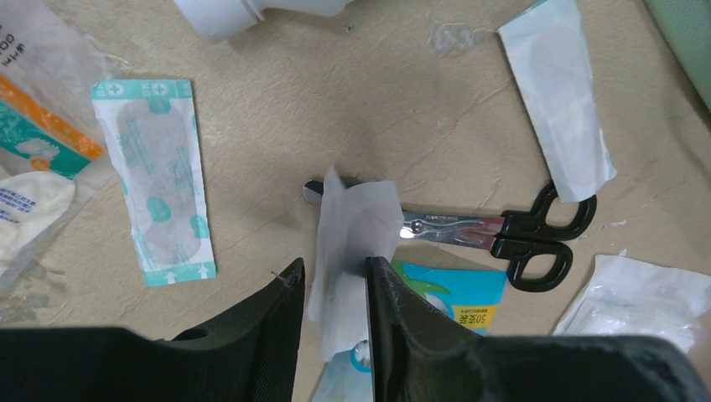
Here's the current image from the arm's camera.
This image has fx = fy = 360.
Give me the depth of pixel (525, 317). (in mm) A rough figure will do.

209 mm.

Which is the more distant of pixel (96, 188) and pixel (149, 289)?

Pixel (149, 289).

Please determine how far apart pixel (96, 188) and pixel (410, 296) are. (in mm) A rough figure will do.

135 mm.

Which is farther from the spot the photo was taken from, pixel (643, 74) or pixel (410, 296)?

Pixel (643, 74).

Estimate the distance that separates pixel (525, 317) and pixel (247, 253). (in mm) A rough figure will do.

161 mm.

